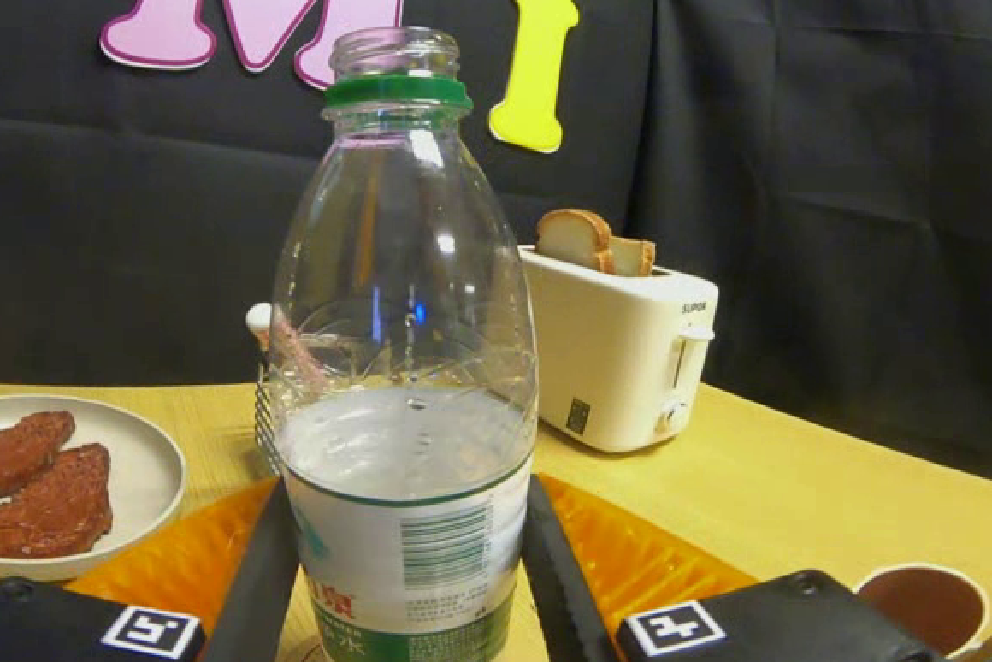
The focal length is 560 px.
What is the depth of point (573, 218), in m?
0.472
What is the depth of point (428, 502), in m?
0.099
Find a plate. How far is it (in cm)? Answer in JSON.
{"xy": [142, 503], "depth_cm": 25.8}
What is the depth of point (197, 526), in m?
0.111
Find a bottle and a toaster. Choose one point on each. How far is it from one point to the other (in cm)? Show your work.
Bottle: pixel (401, 324), depth: about 10.1 cm
Toaster: pixel (621, 324), depth: about 39.6 cm
Difference in the image plane: about 15.9 cm
Depth difference = 39.6 - 10.1 = 29.5 cm
Straight-line distance = sqrt(difference in the image plane^2 + depth difference^2) = sqrt(15.9^2 + 29.5^2) = 33.5 cm
